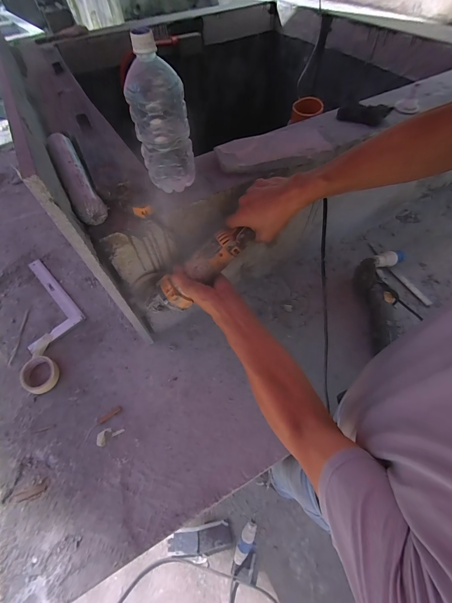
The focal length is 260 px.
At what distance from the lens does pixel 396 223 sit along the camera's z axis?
97.8 cm

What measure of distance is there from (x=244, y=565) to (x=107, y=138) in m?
1.550

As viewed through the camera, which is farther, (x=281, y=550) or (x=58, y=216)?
(x=281, y=550)

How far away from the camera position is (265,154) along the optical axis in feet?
1.684

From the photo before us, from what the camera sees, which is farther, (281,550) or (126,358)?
(281,550)

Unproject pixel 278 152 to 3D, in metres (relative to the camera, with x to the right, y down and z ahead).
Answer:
(0.107, -0.302, 0.517)

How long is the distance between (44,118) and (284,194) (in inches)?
29.76

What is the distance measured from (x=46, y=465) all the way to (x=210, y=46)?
2.214 meters

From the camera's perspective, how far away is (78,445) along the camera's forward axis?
0.614m

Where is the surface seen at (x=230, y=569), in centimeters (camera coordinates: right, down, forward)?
(1.8, 112.5, 107.1)

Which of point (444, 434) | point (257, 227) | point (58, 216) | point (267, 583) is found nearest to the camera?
point (444, 434)

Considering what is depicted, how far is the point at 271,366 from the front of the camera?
0.387 m

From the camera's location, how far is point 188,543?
1.095 meters

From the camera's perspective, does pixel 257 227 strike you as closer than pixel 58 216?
No

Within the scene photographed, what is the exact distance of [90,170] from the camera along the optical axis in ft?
1.622

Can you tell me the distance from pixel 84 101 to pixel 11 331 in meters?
0.690

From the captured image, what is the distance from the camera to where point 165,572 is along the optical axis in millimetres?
1183

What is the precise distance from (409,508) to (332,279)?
738 mm

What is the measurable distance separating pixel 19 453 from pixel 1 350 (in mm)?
315

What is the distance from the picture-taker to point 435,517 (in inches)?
5.59

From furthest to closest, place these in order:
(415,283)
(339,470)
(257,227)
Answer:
(415,283)
(257,227)
(339,470)

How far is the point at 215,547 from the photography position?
1082 mm

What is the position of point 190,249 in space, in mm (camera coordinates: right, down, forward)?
(-78, -114, 567)
